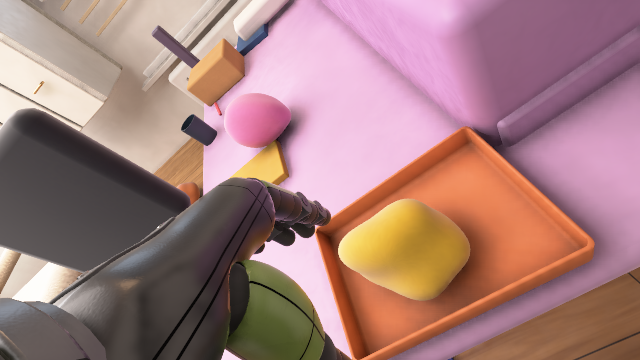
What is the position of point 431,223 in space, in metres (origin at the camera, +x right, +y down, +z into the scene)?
(0.132, 0.052, 0.350)

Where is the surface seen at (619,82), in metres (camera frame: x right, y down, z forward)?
(0.392, -0.128, 0.386)

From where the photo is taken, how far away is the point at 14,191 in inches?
30.18

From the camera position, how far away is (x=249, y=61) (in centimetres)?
126.0

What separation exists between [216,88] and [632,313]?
1.544m

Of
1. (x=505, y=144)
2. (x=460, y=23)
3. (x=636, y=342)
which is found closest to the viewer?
(x=460, y=23)

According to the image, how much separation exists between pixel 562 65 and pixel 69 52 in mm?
3040

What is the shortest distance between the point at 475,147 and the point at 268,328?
45.6cm

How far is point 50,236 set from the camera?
875 mm

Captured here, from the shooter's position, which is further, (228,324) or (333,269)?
(333,269)

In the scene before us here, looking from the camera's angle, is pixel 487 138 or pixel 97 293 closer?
pixel 97 293

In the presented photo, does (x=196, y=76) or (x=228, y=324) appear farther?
(x=196, y=76)

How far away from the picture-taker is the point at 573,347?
85.4cm

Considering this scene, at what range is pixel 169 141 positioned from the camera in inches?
138.57

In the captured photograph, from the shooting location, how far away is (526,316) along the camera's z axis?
13.39 inches

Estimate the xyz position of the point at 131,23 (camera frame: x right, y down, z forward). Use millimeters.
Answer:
(-1696, -1408, 2656)

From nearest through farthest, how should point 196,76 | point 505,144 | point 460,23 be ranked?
point 460,23 < point 505,144 < point 196,76

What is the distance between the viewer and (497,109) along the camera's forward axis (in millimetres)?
385

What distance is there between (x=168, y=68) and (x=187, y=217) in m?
3.437

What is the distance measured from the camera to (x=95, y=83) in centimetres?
228.4

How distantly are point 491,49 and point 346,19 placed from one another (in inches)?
24.19

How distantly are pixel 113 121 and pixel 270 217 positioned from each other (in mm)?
3830

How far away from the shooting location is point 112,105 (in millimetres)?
3077
